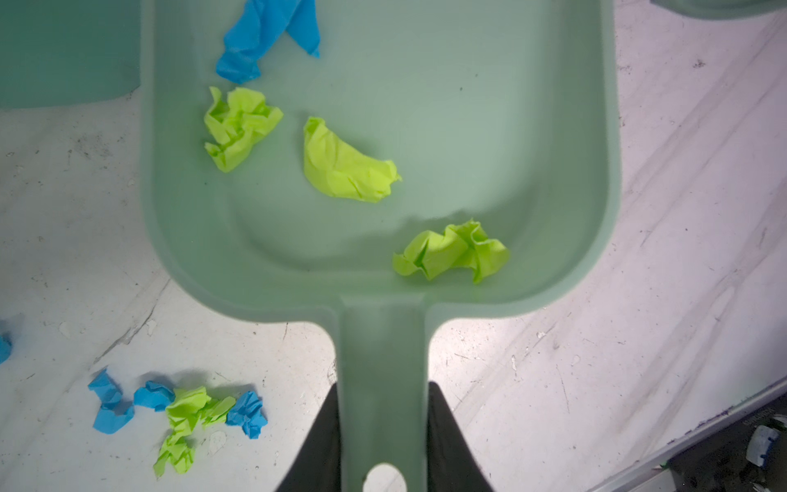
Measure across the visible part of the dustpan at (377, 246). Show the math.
Real size ≈ 12.8 cm
Edge pixels: (154, 246), (604, 246)
Size in the image = 604 − 154 = 450 px
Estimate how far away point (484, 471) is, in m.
0.235
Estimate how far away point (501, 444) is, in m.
0.237
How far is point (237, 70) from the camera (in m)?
0.097
